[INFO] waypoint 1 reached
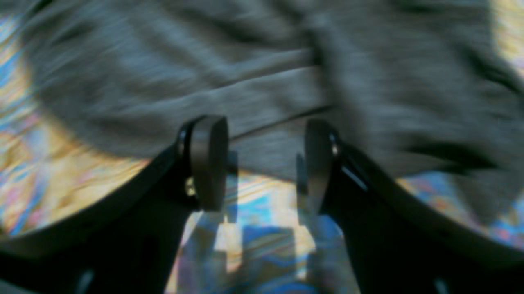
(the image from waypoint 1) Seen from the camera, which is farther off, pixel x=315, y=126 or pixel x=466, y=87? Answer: Pixel x=466, y=87.
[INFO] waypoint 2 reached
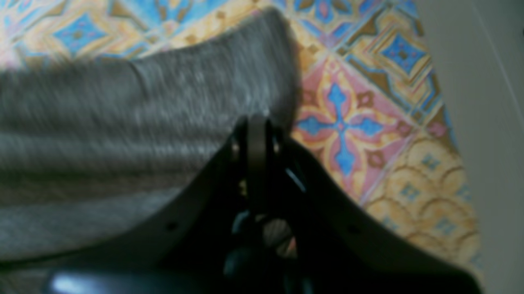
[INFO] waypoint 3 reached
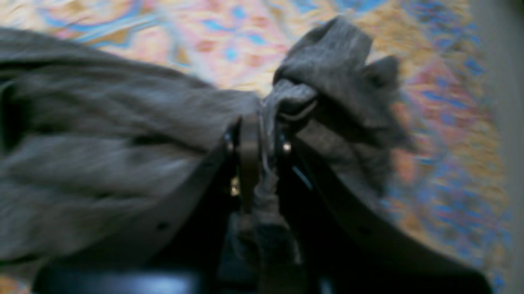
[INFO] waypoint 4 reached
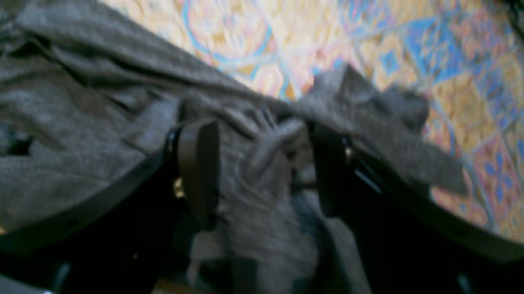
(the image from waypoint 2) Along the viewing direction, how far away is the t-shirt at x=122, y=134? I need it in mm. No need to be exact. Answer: 126 mm.
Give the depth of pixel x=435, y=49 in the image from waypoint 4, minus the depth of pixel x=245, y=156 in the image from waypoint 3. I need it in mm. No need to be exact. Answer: 202 mm.
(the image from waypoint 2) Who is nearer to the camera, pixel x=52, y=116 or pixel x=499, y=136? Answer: Pixel x=52, y=116.
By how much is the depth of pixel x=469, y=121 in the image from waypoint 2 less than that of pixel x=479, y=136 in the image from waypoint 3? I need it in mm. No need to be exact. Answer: 100 mm.
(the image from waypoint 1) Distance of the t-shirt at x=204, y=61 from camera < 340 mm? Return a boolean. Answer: True
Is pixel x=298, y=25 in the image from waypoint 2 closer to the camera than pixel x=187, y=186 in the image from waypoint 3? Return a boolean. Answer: False
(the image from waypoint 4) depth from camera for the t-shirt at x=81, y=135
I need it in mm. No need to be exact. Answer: 151 mm.
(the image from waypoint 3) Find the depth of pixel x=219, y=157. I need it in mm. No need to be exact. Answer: 88 mm.
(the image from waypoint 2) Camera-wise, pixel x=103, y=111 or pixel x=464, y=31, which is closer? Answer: Pixel x=103, y=111.
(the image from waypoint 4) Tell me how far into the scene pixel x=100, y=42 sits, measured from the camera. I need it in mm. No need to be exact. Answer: 160 mm.
